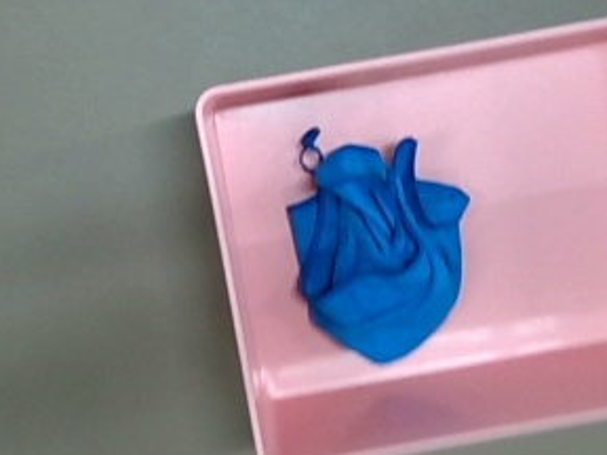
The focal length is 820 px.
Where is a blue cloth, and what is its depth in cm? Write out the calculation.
Position in the image: (376, 234)
Opposite edges: (364, 355), (383, 160)
Size in pixels = √((383 - 364)² + (355 - 160)²) = 196 px
True size ≈ 13.9 cm
Distance from the camera = focal length · true size / size in pixels = 820 · 13.9 / 196 = 58.2 cm
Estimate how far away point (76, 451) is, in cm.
60.5
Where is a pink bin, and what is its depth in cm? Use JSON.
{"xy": [595, 146], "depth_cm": 57.7}
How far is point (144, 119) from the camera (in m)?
0.573
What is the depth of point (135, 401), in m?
0.600
